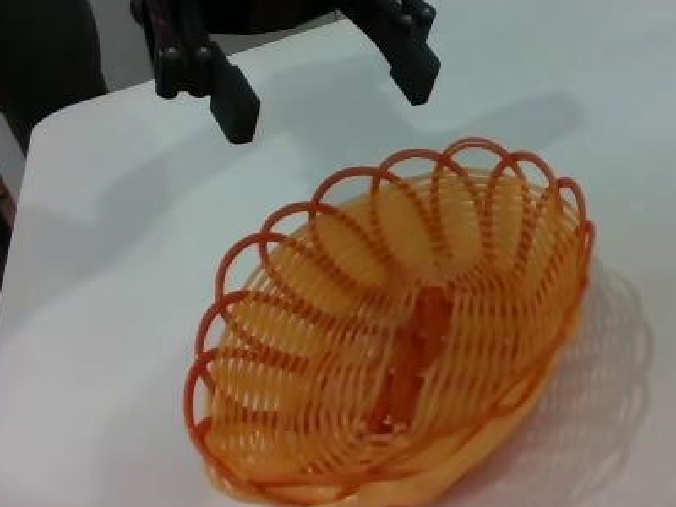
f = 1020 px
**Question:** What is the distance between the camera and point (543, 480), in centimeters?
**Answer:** That's 34.7 centimeters.

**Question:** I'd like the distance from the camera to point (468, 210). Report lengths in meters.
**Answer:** It's 0.425 meters away.

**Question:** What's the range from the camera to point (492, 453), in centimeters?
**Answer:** About 36.3 centimeters from the camera.

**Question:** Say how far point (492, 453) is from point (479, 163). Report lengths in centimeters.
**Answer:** That's roughly 20.6 centimeters.

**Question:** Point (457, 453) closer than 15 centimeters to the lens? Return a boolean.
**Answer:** false

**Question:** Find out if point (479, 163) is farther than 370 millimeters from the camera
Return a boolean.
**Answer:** true

